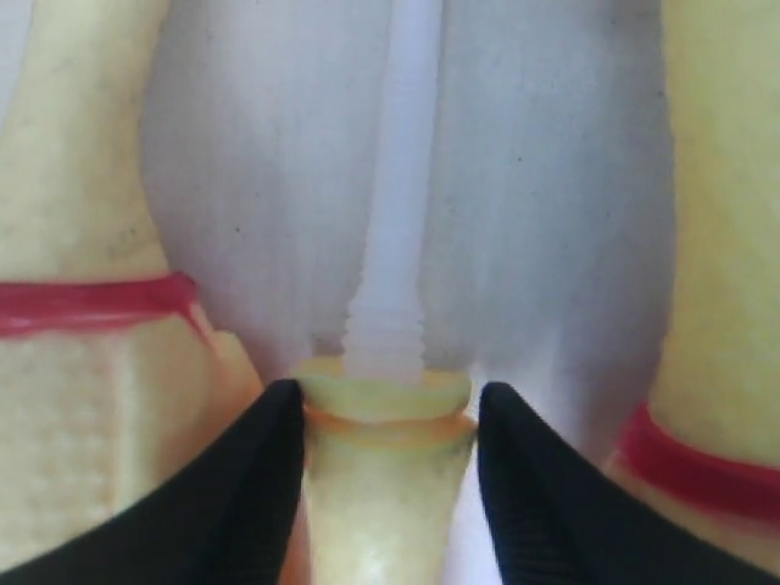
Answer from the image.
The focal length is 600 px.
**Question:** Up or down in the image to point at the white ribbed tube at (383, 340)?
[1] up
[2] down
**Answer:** 1

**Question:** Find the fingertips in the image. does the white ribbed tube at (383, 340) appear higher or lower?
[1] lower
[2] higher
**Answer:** 2

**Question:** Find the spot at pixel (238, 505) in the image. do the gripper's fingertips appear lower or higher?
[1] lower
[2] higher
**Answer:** 2

